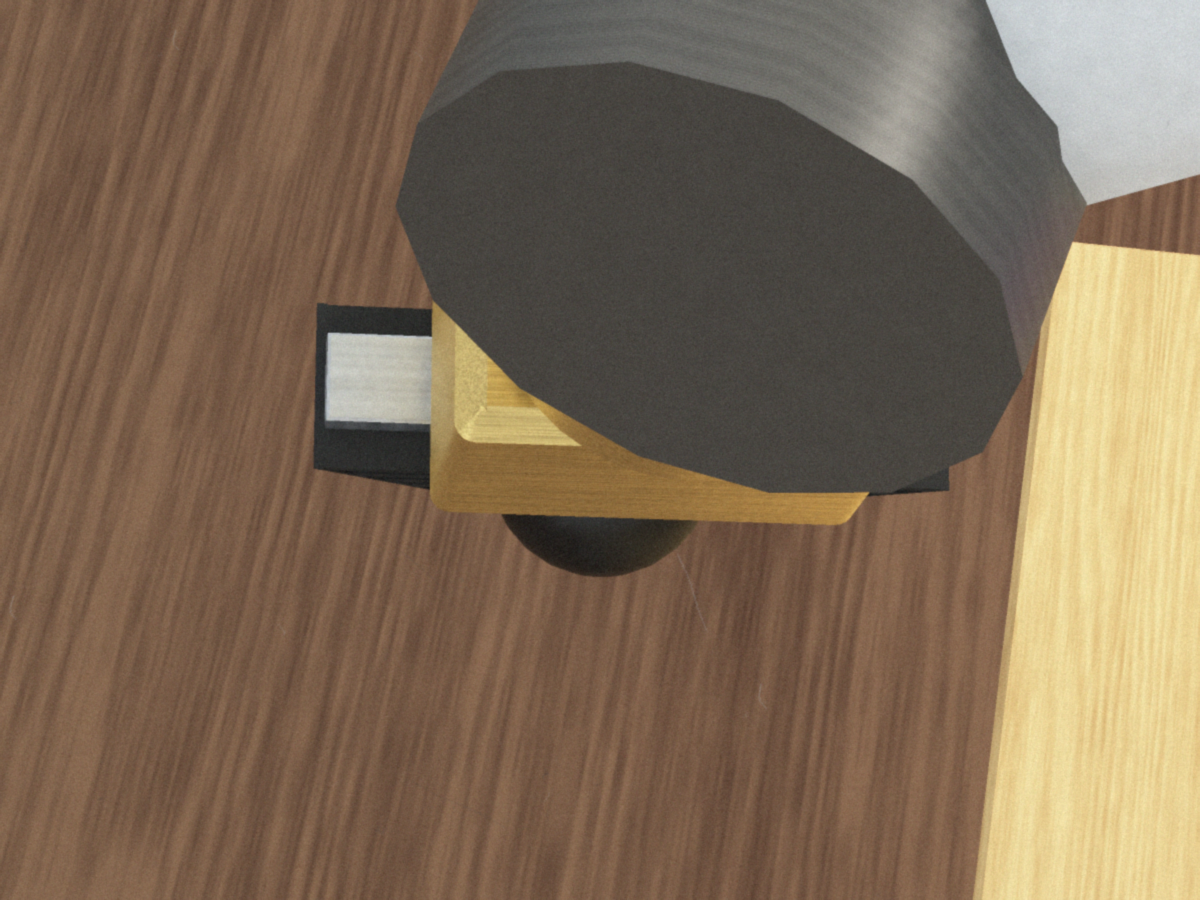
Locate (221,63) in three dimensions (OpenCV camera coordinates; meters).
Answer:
(-0.184, -0.188, 1.973)

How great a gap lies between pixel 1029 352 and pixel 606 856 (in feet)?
4.081

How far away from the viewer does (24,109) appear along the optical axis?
196.0 cm

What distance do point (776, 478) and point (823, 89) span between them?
7.3cm

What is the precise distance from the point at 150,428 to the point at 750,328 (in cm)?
137.4

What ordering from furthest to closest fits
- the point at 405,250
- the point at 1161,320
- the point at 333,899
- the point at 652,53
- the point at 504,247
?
the point at 405,250
the point at 333,899
the point at 1161,320
the point at 504,247
the point at 652,53

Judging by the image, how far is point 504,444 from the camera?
614 millimetres

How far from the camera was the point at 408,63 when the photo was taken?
77.53 inches

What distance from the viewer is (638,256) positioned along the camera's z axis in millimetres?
489

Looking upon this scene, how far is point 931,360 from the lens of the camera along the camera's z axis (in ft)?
1.590

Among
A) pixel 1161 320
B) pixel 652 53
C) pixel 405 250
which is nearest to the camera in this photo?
pixel 652 53

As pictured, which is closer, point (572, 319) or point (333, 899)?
point (572, 319)

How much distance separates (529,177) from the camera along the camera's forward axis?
1.586 ft

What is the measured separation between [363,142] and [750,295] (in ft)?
4.810

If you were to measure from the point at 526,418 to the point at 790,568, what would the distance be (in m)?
1.186

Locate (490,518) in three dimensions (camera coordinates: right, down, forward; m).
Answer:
(-0.049, 0.031, 1.813)

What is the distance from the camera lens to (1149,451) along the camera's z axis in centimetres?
93.5

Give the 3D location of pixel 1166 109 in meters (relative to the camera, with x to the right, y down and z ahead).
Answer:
(0.067, -0.040, 0.477)

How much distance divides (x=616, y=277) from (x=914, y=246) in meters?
0.043

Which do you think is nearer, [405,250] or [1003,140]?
[1003,140]

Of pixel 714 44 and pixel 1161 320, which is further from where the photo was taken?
pixel 1161 320

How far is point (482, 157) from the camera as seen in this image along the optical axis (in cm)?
48.4

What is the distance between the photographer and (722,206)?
475mm
